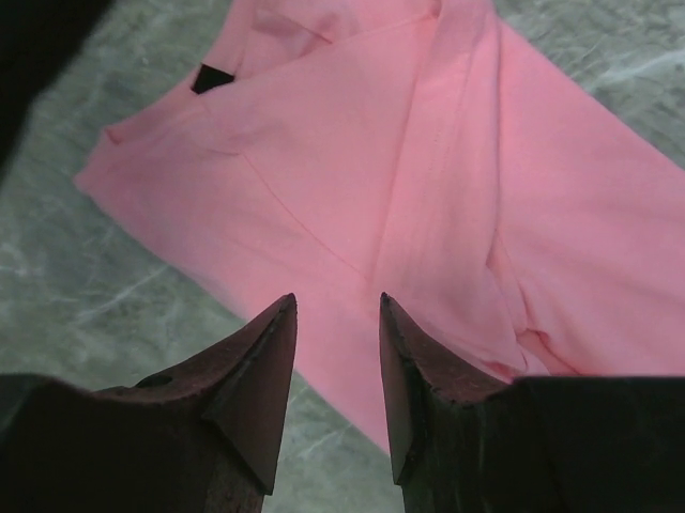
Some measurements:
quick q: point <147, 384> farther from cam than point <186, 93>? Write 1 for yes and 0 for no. 0
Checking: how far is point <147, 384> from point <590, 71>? Close to 9.1 inches.
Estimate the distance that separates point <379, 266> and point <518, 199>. 3.0 inches
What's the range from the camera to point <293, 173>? Looks like 9.0 inches.
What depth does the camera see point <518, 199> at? Close to 8.2 inches.
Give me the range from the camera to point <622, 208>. Roughly 7.9 inches.
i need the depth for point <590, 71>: It's about 8.1 inches away.
